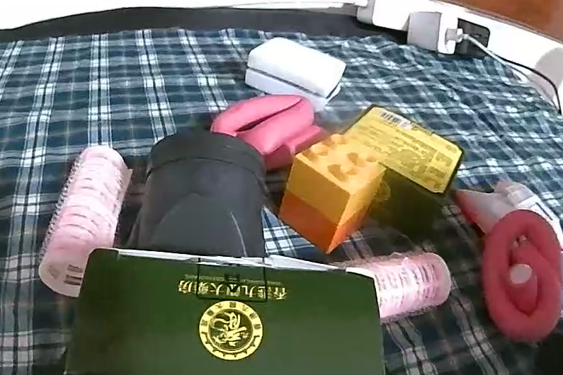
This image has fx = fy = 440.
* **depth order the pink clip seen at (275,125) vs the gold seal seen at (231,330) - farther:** The pink clip.
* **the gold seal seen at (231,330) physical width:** 1.3 cm.
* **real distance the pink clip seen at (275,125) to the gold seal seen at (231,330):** 15.3 cm.
